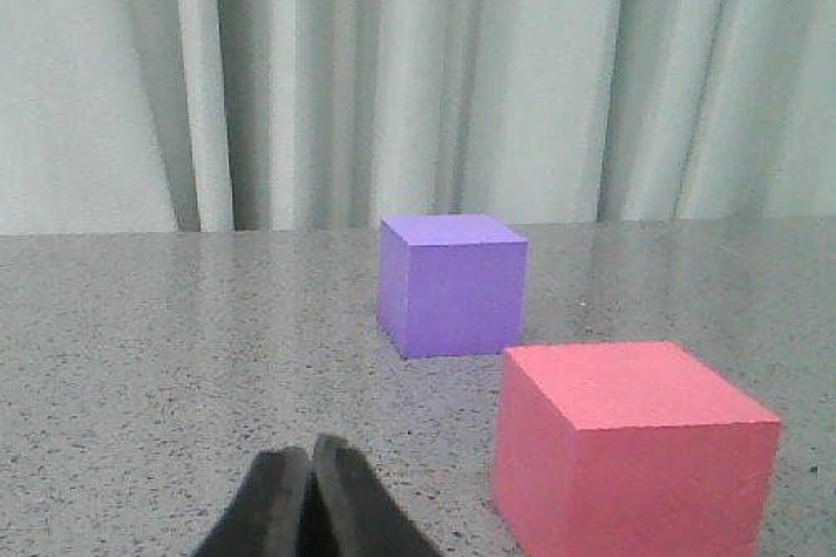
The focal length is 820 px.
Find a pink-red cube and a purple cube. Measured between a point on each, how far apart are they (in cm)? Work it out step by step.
Pink-red cube: at (634, 460), depth ~ 23.1 cm
Purple cube: at (450, 269), depth ~ 40.3 cm
Offset in the image plane ~ 6.7 cm
Depth offset = 40.3 - 23.1 = 17.2 cm
Total distance = sqrt(offset in the image plane**2 + depth offset**2) = sqrt(6.7**2 + 17.2**2) = 18.5 cm
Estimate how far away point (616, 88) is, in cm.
67.7
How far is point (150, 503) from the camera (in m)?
0.295
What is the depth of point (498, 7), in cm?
64.0
